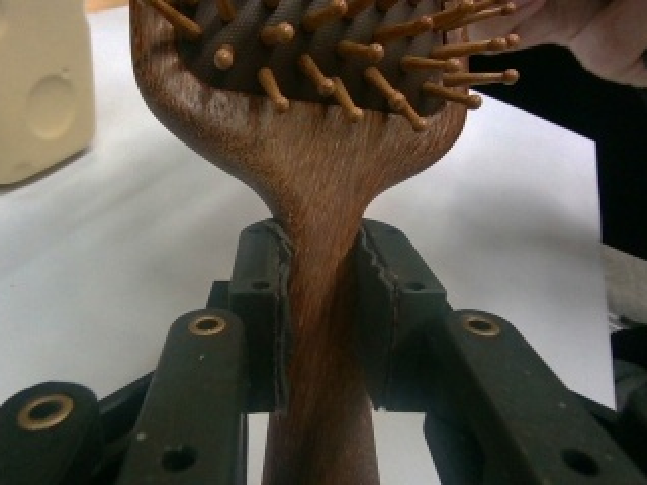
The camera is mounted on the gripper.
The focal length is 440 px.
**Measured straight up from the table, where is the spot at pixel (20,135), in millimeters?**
34 millimetres

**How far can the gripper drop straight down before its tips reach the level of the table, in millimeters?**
89 millimetres

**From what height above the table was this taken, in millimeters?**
169 millimetres

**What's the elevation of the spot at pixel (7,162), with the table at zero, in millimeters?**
20 millimetres

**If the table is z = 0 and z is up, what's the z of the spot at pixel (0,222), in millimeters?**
0 millimetres

